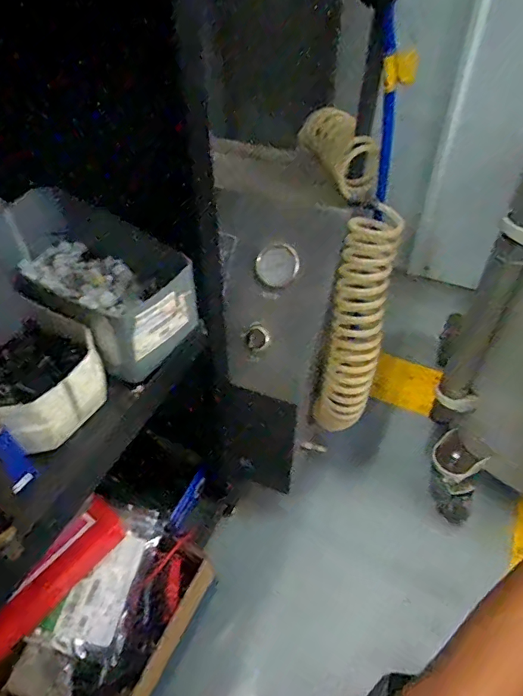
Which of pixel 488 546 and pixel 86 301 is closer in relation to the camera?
pixel 86 301

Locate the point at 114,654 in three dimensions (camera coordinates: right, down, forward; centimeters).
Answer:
(-17.6, 36.9, 56.4)

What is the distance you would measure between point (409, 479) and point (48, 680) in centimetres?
60.3

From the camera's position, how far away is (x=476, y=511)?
2.618ft

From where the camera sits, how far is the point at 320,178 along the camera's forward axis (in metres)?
0.610

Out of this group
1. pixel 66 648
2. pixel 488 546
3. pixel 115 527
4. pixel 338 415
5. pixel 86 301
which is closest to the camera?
pixel 86 301

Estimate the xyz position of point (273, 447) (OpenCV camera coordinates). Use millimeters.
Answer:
(19, 158, 745)

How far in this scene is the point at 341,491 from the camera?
0.809 m

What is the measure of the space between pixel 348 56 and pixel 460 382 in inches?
19.54

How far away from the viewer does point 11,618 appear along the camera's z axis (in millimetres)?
546

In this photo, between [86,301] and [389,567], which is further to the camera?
[389,567]

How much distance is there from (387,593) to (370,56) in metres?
0.741

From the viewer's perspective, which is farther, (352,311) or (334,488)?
(334,488)

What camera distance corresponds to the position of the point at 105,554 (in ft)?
2.014

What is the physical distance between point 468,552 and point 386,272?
0.508 metres

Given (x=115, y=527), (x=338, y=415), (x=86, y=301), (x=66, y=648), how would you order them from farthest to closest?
(x=338, y=415) > (x=115, y=527) > (x=66, y=648) > (x=86, y=301)

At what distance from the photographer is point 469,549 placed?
2.579ft

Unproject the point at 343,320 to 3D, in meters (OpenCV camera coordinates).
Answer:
(0.109, -0.037, 0.625)

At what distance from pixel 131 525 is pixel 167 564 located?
0.233 feet

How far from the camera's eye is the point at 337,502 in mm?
799

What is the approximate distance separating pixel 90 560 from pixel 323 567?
0.360m

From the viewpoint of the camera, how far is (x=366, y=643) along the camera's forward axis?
2.319ft

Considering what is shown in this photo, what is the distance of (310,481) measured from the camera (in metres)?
0.800
